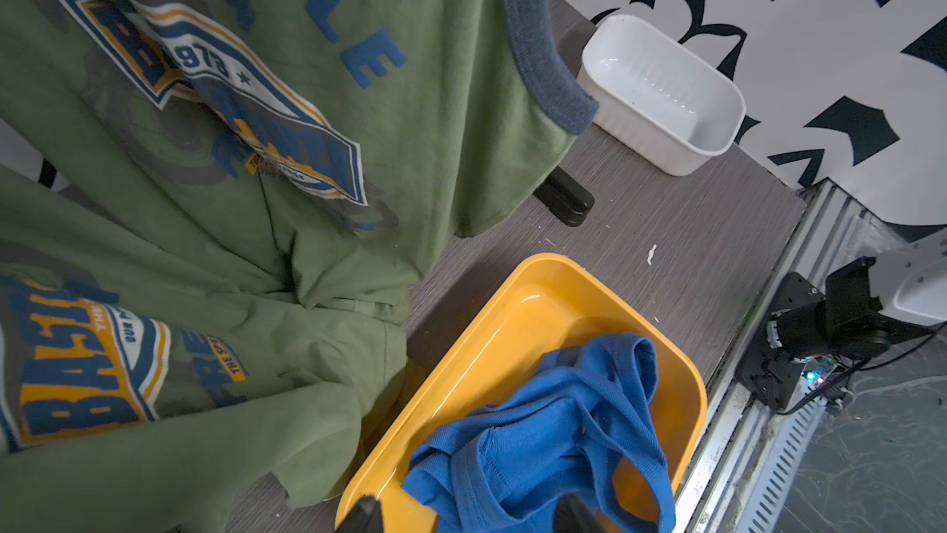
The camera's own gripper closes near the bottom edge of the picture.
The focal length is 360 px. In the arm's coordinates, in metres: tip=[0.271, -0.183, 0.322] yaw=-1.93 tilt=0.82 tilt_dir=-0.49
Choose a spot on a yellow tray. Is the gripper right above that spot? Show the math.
Yellow tray: at (523, 313)
Spot straight below the gripper: (424, 467)
Error right in the image: about 0.119 m
Error up in the image: about 0.163 m
Image right, in the arm's axes = (cos(yaw), sin(yaw)) = (cos(-1.93), sin(-1.93)) = (-0.352, -0.936)
Image up, in the arm's axes = (-sin(yaw), cos(yaw)) = (0.936, -0.352)
Move = error right * image right + error up * image up = 0.119 * (-0.352, -0.936) + 0.163 * (0.936, -0.352) = (0.111, -0.169) m
Target = tip + move = (0.271, -0.183) + (0.111, -0.169) = (0.382, -0.352) m
Length of the move = sqrt(0.111^2 + (-0.169)^2) = 0.202 m
Lined up (within 0.02 m)? 0.202 >= 0.02, so no
